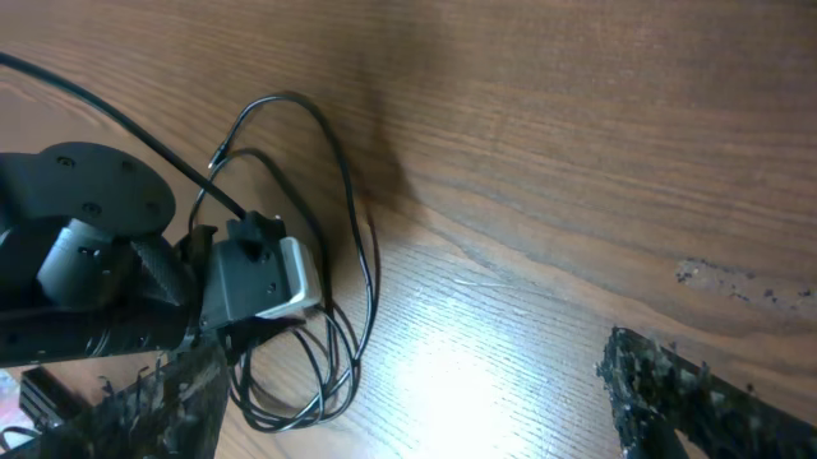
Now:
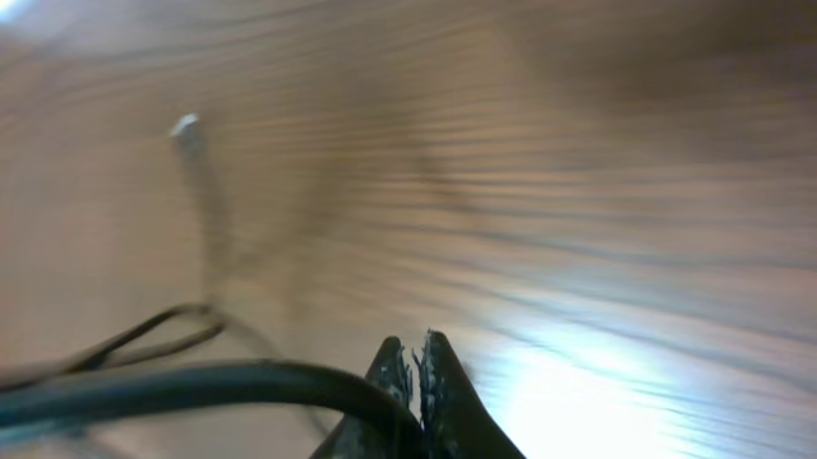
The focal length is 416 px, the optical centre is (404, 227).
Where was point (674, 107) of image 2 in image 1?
[447, 96]
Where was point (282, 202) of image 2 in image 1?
[226, 91]
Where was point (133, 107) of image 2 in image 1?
out of view
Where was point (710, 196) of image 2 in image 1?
[450, 147]
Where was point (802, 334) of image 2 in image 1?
[465, 222]
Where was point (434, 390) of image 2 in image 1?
on the gripper
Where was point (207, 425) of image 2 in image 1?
hidden
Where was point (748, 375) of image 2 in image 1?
[442, 239]
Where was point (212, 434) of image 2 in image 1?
hidden
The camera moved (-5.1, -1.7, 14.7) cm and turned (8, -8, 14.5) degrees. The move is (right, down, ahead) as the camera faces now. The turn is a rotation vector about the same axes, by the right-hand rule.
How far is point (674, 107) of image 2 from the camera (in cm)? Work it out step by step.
Same point in image 1: (447, 96)
Lens distortion: small
Without the rotation = (447, 96) rotated by (-8, 8, -14.5) degrees = (477, 142)
Shift in x = 477 - 674 = -197 px
Pixels from centre = 477 - 404 = 73 px
Depth = (focal length × move right - pixels from centre × move ahead) / shift = (416 × (-5.1) - 73 × 14.7) / (-197) = (-2121.6 - 1073.1) / (-197) = -3194.7 / (-197) = 16.2 cm
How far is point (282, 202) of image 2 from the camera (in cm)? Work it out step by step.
Same point in image 1: (226, 91)
Lens distortion: small
Without the rotation = (226, 91) rotated by (-8, 8, -14.5) degrees = (276, 195)
Shift in y = 195 - 202 = -7 px, too small to triangulate
Estimated depth ≈ 28.9 cm
